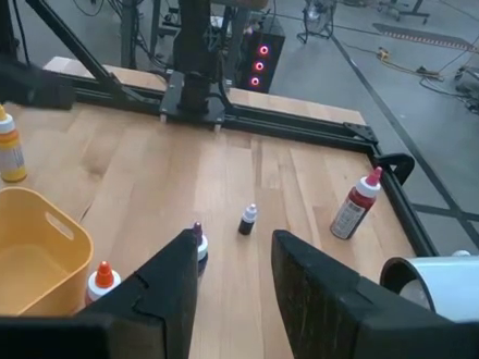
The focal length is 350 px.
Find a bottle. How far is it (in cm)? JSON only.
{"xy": [363, 195], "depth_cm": 47.6}
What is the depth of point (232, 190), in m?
0.564
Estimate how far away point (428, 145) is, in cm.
267.7
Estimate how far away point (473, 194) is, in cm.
224.9
